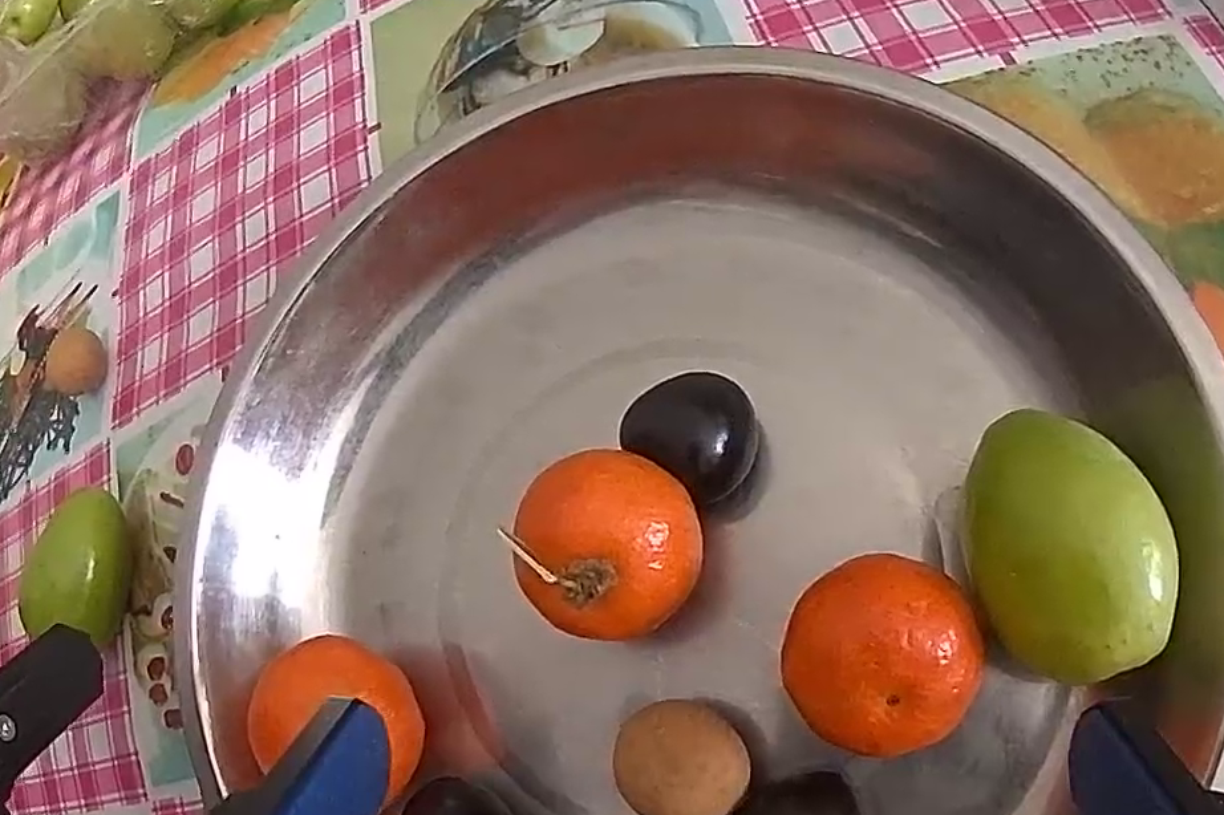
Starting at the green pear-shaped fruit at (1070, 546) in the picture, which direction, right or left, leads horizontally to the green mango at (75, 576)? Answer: left
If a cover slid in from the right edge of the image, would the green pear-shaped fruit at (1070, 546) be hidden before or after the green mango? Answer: before
